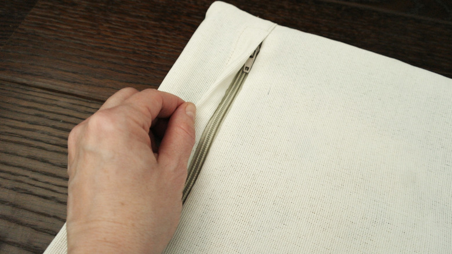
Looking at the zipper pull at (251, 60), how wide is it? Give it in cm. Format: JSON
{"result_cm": 0.6}
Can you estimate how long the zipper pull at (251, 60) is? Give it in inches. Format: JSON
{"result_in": 1.1}
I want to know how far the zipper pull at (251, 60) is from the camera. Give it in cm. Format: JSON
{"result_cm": 30.6}
